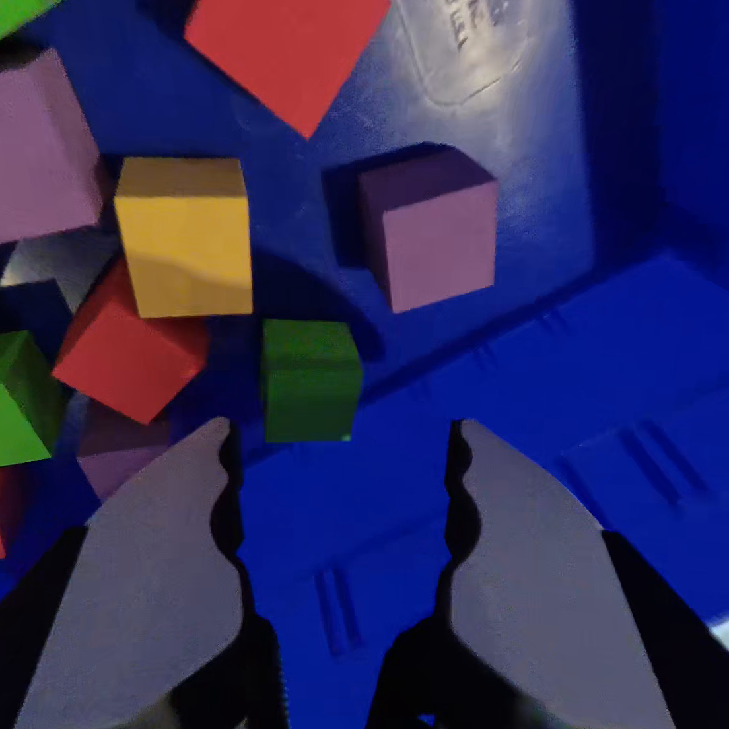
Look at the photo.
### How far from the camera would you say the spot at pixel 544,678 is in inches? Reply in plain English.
The spot at pixel 544,678 lies at roughly 2.4 in from the camera.

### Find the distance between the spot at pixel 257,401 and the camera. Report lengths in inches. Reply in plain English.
The spot at pixel 257,401 is at a depth of 6.8 in.

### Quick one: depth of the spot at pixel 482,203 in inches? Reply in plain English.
From the lens, the spot at pixel 482,203 is about 4.9 in away.

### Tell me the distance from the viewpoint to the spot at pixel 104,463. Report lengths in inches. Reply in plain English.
The estimated depth of the spot at pixel 104,463 from the camera is 5.5 in.

